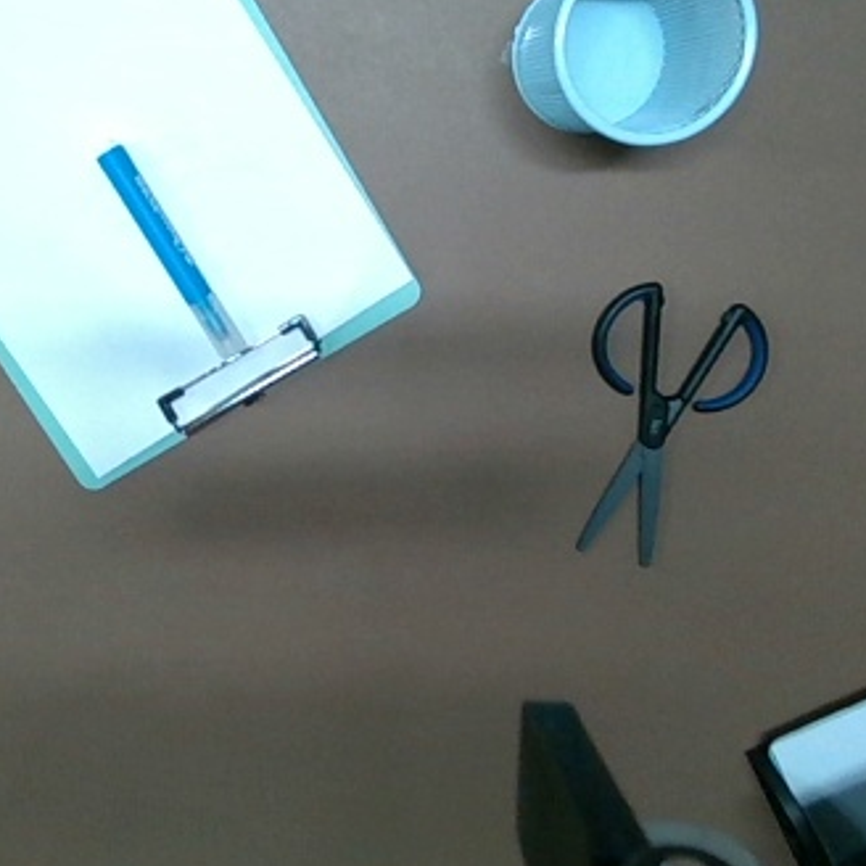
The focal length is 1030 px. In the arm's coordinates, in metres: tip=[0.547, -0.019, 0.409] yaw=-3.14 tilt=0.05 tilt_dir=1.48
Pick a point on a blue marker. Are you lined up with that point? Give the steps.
Blue marker: at (117, 165)
Spot straight below the gripper: (273, 343)
Error right in the picture ≈ -0.081 m
Error up in the picture ≈ 0.097 m
Picture right, in the arm's axes = (cos(yaw), sin(yaw)) = (cos(-3.14), sin(-3.14)) = (-1.000, -0.002)
Picture up, in the arm's axes = (-sin(yaw), cos(yaw)) = (0.002, -1.000)
Move = error right * picture right + error up * picture up = -0.081 * (-1.000, -0.002) + 0.097 * (0.002, -1.000) = (0.081, -0.097) m
Goal = tip + move = (0.547, -0.019) + (0.081, -0.097) = (0.628, -0.116) m
Length of the move = sqrt(0.081^2 + (-0.097)^2) = 0.126 m
Lined up (within 0.02 m)? 0.126 >= 0.02, so no
